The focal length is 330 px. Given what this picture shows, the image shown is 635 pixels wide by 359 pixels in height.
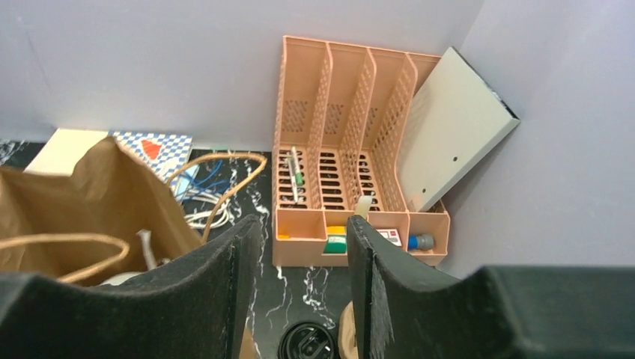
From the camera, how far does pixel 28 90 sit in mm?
619

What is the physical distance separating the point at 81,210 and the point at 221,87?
42.2 cm

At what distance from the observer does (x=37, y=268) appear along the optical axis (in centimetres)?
25.7

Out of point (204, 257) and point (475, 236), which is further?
point (475, 236)

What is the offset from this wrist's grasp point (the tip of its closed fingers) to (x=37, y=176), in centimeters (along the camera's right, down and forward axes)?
(-23.4, -2.3, 12.7)

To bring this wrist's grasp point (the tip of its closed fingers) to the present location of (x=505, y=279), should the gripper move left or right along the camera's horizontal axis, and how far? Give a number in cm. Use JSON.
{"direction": "right", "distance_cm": 2.7}

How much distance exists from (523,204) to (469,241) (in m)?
0.14

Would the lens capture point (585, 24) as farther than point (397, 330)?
Yes

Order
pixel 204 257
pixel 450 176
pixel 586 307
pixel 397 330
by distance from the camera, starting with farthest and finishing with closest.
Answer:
pixel 450 176
pixel 204 257
pixel 397 330
pixel 586 307

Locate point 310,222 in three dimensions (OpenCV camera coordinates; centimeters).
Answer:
(-1.4, 7.1, 58.2)

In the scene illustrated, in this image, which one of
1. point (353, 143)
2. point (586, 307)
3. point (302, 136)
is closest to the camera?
point (586, 307)

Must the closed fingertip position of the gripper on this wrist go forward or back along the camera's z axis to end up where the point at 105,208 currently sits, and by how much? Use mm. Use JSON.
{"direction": "forward", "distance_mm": 173}

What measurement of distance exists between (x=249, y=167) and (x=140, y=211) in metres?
0.39

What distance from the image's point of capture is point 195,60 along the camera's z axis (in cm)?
61.8

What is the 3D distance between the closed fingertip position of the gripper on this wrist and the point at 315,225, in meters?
0.44

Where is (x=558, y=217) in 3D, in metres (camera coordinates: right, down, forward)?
(0.311, 0.045, 0.415)

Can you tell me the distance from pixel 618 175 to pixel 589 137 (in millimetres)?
56

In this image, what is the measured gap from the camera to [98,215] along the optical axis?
1.051ft

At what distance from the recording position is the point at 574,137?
1.308ft

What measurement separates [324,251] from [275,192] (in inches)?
6.71

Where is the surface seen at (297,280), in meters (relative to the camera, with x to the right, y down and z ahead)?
(-0.036, 0.173, 0.571)

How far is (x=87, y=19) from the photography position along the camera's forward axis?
0.54m

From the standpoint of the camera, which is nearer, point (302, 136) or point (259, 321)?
point (259, 321)

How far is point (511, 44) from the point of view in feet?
1.66

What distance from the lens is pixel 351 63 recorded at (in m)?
0.65

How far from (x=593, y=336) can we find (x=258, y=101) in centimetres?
71.2

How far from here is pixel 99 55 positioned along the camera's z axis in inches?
23.17
